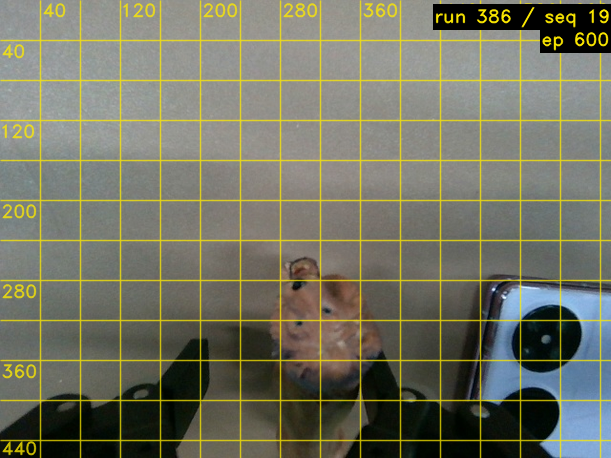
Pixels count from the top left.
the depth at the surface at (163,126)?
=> Estimated at 14.8 centimetres.
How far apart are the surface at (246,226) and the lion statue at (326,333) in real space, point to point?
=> 6.9 centimetres
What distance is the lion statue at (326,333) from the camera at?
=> Looks like 10.4 centimetres.
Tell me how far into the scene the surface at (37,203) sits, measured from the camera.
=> The surface at (37,203) sits about 15.1 centimetres away.
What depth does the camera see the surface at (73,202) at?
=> 15.2 centimetres from the camera.
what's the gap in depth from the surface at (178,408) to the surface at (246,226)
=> The surface at (246,226) is farther by 3.5 centimetres.
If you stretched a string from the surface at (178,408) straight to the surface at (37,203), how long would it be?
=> I get 10.2 centimetres.
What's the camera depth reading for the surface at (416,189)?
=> That's 15.9 centimetres.
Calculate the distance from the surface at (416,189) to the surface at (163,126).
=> Around 10.8 centimetres, point to point.
